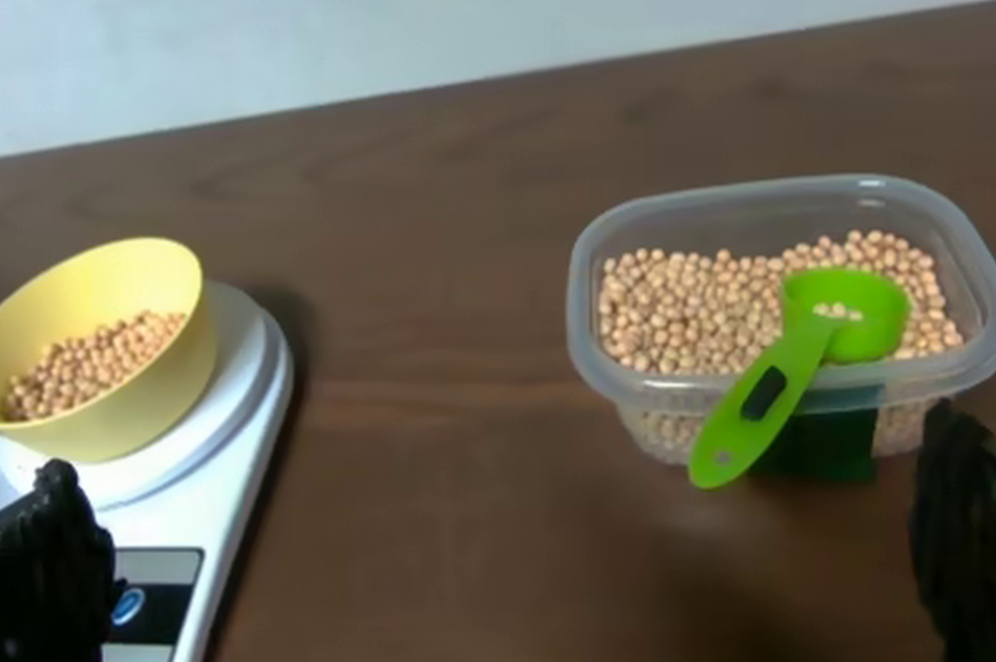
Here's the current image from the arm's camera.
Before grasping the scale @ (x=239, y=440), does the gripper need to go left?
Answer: yes
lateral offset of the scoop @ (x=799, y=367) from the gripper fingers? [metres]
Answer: 0.108 m right
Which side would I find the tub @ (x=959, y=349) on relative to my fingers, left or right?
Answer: right
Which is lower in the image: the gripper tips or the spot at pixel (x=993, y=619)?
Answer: the spot at pixel (x=993, y=619)
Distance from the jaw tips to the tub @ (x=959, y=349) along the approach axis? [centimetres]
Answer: 16.4 cm
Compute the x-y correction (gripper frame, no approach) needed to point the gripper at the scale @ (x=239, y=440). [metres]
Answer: 0.113 m left, then 0.178 m down
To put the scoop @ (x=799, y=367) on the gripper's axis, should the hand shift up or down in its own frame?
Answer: down
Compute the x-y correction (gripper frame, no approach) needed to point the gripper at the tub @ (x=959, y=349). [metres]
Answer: 0.164 m right, then 0.080 m down
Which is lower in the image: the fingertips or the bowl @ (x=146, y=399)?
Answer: the fingertips
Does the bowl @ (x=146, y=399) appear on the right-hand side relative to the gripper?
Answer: no
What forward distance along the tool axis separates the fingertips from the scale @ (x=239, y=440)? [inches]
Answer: 9.3 in
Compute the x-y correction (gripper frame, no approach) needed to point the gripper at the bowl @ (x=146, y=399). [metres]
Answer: 0.144 m left, then 0.141 m down
